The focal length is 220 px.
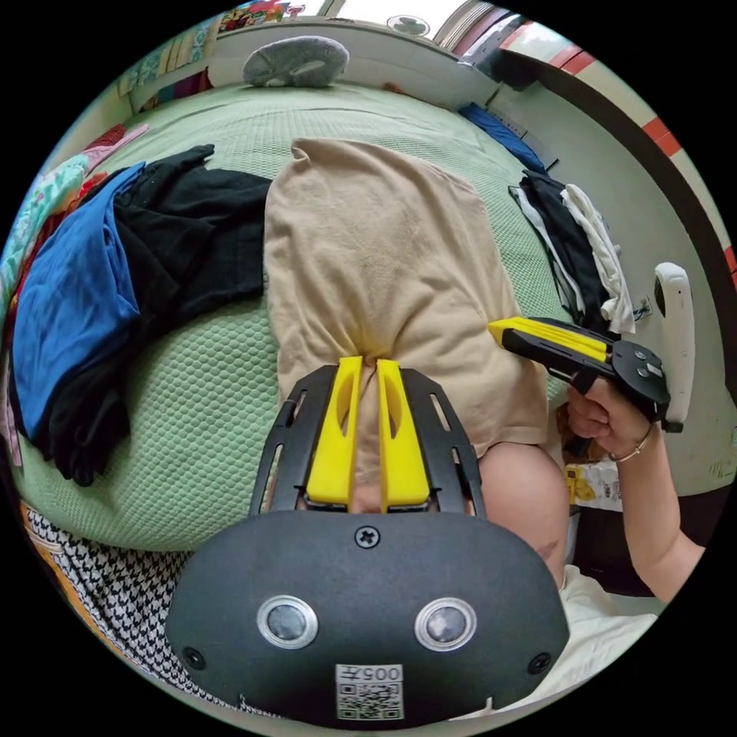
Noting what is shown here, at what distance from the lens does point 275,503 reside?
0.187 ft

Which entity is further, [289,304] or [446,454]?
[289,304]

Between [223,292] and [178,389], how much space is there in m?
0.079

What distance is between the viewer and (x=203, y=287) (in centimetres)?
12.5

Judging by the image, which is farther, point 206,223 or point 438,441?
point 206,223

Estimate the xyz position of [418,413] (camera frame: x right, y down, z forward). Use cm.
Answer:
(2.0, 1.7, 9.0)

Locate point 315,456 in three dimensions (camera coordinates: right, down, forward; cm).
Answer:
(-2.0, 3.0, 7.3)

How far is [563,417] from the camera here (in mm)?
889

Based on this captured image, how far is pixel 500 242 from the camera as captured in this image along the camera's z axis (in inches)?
9.39

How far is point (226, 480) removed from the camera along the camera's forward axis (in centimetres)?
12.2

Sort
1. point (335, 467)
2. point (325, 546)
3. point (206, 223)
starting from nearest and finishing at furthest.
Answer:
point (325, 546) < point (335, 467) < point (206, 223)

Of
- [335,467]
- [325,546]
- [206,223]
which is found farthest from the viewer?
[206,223]

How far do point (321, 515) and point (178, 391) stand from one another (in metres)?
0.144

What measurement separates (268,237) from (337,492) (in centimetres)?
18.8

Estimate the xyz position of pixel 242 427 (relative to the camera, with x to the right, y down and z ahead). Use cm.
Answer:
(-9.0, 3.7, 13.1)

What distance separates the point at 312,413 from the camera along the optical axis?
0.087m

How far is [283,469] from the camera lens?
0.218 ft

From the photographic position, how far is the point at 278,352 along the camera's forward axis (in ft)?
0.464

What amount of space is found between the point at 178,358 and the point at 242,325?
56 mm

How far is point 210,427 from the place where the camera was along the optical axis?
0.124 metres

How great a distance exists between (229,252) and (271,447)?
0.516ft

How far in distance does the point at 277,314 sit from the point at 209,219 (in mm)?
108
